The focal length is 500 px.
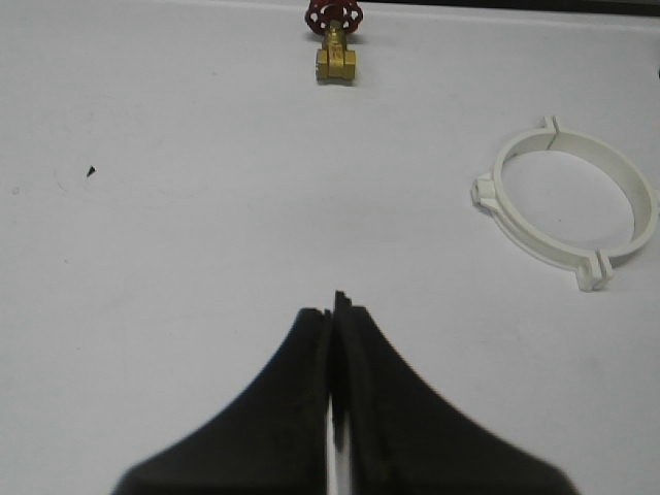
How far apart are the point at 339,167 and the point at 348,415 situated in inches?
12.69

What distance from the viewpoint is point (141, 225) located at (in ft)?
1.179

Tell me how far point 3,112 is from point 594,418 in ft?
1.571

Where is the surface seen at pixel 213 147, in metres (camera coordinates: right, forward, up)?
(-0.093, 0.405, 0.061)

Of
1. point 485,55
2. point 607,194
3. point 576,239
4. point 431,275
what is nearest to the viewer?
point 431,275

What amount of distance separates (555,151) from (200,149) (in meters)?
0.296

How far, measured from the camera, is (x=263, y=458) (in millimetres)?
63

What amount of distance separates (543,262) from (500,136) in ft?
0.406

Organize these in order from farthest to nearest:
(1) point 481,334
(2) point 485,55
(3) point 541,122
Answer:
(2) point 485,55, (3) point 541,122, (1) point 481,334

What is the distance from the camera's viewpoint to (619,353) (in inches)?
13.13

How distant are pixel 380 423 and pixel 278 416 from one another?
0.015 m

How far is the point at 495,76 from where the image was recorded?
1.572ft

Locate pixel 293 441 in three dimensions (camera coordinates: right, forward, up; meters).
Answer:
(-0.005, 0.068, -0.029)

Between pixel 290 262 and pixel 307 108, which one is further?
pixel 307 108

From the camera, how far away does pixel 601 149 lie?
1.370ft

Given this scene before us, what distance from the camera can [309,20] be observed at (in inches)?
18.70

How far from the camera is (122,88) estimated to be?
433 mm

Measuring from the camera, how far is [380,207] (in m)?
0.384

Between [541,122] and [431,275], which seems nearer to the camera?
[431,275]

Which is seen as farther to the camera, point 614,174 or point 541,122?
point 541,122

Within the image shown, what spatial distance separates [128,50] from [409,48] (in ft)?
0.860

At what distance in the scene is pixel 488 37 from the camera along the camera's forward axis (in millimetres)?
511

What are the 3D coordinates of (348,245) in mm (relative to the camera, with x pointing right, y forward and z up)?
(12, 362, -15)
